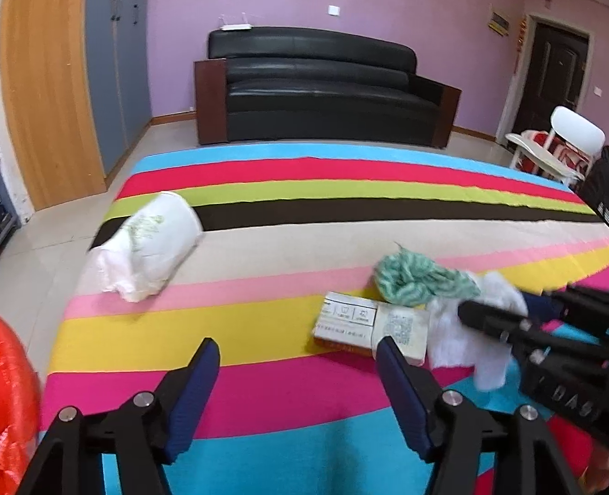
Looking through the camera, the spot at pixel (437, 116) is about 176.8 centimeters away.
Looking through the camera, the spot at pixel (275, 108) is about 151.1 centimeters away.
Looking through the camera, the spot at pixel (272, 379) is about 14.4 centimeters away.
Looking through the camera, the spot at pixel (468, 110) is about 255.3 centimeters away.
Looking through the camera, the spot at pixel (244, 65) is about 162.4 centimeters away.
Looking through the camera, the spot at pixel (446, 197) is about 34.6 centimeters away.
